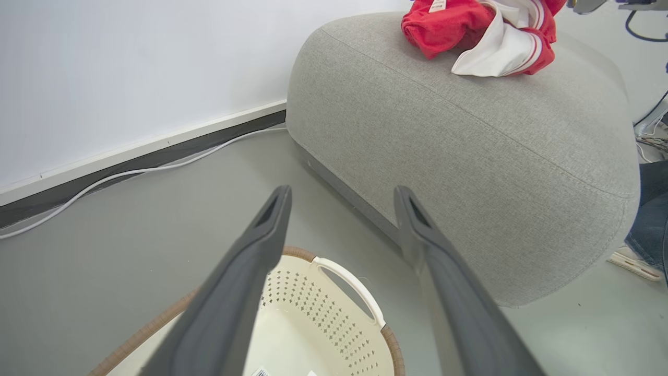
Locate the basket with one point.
(334, 324)
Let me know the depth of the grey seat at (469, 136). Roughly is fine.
12 inches
